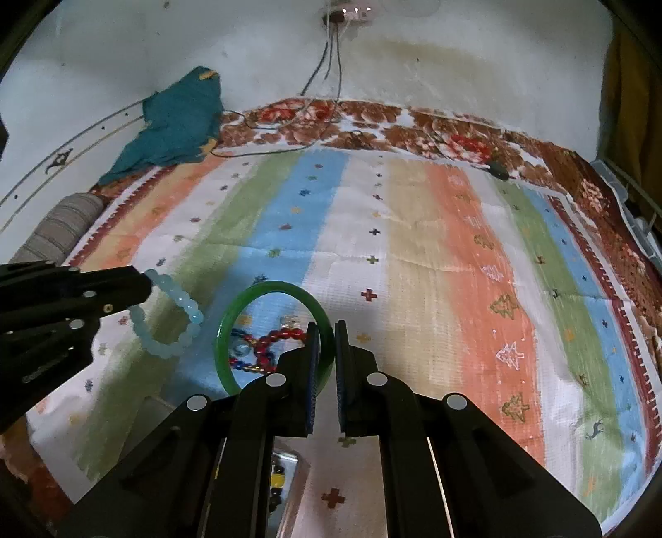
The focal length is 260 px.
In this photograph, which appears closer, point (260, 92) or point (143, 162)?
point (143, 162)

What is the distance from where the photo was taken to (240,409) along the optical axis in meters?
0.063

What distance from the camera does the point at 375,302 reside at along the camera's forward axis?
29.9cm

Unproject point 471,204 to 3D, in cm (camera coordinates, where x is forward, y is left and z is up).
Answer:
(45.4, -29.1, 13.5)

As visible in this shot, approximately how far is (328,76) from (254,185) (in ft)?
1.959

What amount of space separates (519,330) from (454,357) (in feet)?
0.370

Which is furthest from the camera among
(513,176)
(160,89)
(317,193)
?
(160,89)

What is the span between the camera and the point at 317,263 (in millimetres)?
346

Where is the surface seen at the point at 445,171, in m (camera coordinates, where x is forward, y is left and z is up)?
(0.553, -0.285, 0.244)

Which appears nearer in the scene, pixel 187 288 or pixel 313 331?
pixel 313 331

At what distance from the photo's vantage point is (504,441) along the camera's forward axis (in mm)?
45

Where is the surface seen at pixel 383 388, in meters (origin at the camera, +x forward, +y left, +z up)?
(0.074, -0.017, -0.038)

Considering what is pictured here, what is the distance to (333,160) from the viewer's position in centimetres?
58.2

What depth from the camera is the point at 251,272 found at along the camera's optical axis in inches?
13.38

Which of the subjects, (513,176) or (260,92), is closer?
(513,176)

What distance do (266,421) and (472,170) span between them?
2.362 ft

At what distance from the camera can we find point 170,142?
65.1 cm

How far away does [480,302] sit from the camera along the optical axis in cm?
29.1

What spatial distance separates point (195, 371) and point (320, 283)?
186 mm

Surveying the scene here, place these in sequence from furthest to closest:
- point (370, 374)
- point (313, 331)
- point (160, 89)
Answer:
point (160, 89)
point (313, 331)
point (370, 374)

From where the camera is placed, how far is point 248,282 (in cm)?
32.7

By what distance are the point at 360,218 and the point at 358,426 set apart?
1.232 feet

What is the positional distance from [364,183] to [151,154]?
2.363 ft
